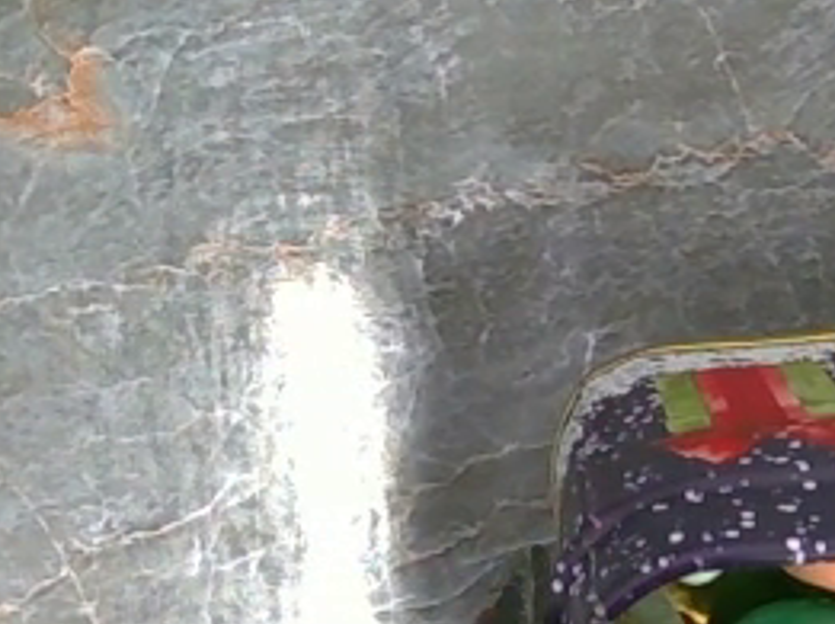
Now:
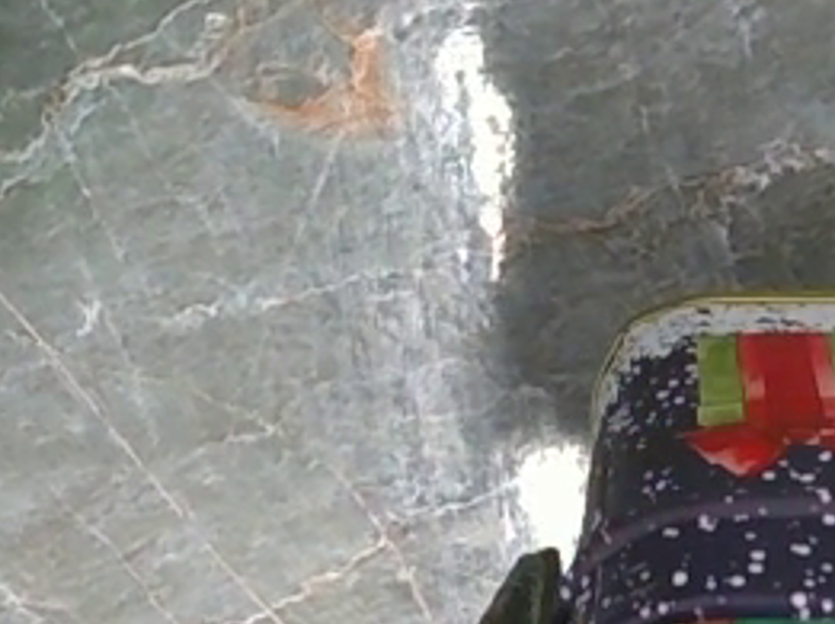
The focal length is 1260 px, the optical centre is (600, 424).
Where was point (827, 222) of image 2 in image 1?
[516, 259]
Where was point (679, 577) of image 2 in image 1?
moved
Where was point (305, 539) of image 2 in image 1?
out of view
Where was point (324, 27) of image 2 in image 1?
[43, 41]
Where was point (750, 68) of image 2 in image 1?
[445, 110]
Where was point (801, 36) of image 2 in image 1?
[493, 84]
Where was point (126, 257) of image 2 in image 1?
out of view
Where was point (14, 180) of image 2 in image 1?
out of view
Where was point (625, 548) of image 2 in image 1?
on the gripper
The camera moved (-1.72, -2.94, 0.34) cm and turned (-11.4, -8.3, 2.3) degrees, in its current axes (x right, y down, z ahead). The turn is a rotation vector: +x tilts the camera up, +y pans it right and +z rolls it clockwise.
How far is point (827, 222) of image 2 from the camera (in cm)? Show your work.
Same point in image 1: (516, 259)
Lens distortion: small
With the camera's turn undone = (516, 259) rotated by (11.4, 8.3, -2.3) degrees = (688, -7)
Parallax in y = -7 - 222 = -229 px
Pixels from centre = -7 - 424 = -431 px
Depth = (focal length * move down - pixels from centre * move ahead) / parallax = (1260 * (-2.94) - (-431) * 0.34) / (-229) = (-3704.4 - (-146.54)) / (-229) = -3557.86 / (-229) = 15.5 cm
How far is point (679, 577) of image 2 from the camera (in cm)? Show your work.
Same point in image 1: it moved, so can't triangulate
Depth by eye ~ 10.3 cm
